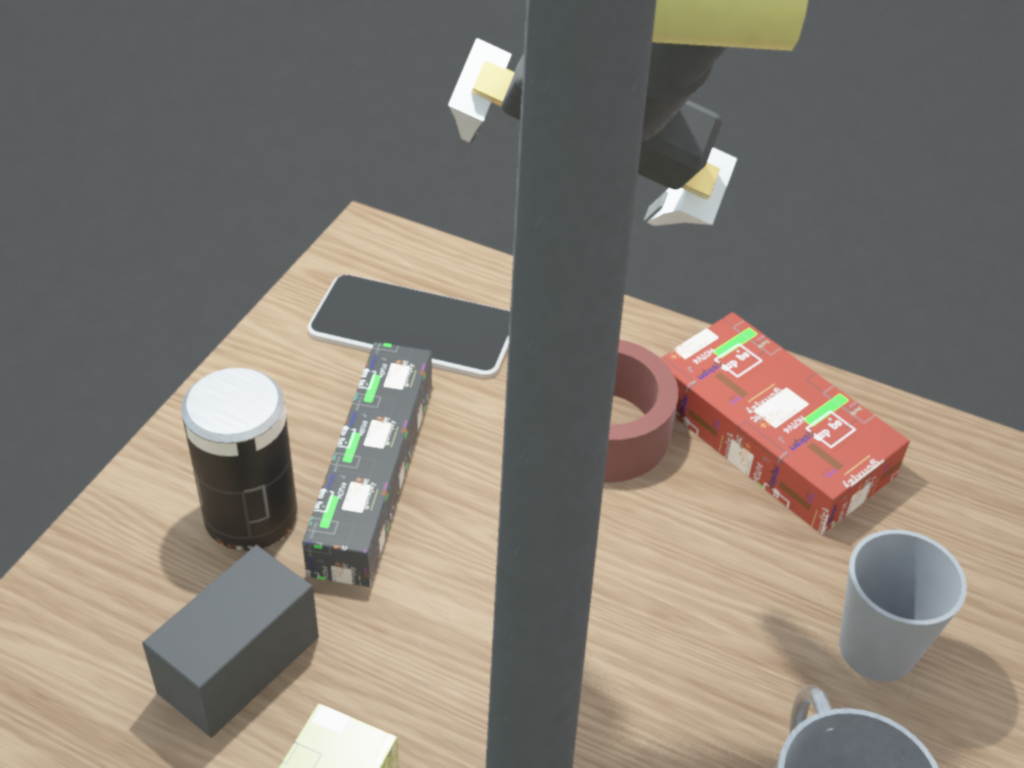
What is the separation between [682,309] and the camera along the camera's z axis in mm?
2439

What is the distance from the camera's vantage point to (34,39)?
2.972 metres

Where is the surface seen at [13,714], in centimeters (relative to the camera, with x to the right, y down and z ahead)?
(-31.3, 20.7, 84.3)

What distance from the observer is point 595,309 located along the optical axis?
48.2 cm

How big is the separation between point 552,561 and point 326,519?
39.0 centimetres

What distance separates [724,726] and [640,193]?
1.915 metres

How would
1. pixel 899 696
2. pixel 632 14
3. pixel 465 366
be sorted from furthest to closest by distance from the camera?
pixel 465 366
pixel 899 696
pixel 632 14

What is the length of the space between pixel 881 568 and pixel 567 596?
1.288 ft

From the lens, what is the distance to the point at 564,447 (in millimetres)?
514

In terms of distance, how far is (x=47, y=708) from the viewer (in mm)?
847

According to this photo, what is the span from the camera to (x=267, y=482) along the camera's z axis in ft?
2.920

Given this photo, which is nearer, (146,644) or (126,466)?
(146,644)

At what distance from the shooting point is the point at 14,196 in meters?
2.591

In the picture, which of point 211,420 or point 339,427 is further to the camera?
point 339,427

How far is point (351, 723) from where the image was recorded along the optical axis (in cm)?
77.8

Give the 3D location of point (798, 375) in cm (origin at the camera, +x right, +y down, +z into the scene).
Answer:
(21.7, -0.6, 101.9)

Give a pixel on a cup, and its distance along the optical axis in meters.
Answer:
(903, 591), 0.892 meters

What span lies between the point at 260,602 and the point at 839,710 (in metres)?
0.353
